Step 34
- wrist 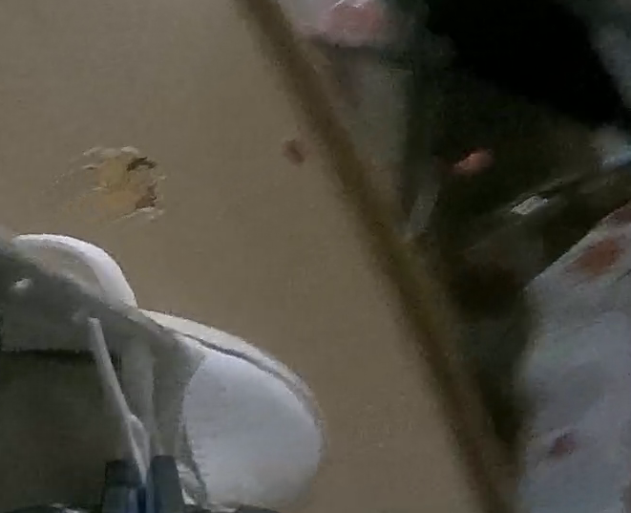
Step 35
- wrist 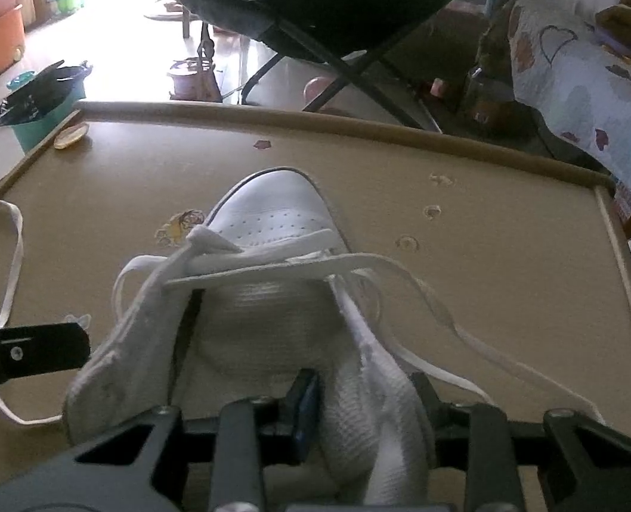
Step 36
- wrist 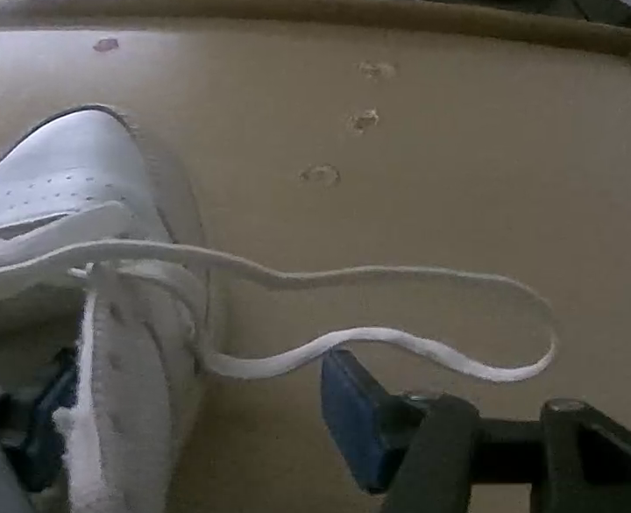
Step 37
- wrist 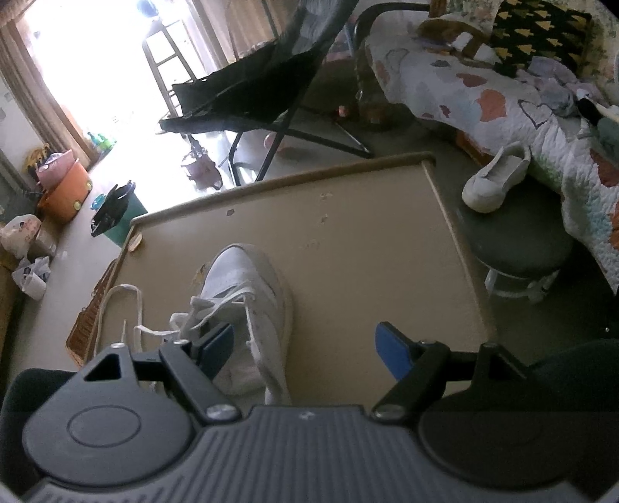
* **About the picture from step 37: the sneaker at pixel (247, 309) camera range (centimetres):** 19.8
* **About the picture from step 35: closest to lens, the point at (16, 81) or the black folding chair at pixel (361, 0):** black folding chair at pixel (361, 0)
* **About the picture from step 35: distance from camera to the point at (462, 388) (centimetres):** 18.8
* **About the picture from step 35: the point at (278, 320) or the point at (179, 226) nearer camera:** point at (278, 320)
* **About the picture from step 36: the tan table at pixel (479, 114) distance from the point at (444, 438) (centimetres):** 20.8
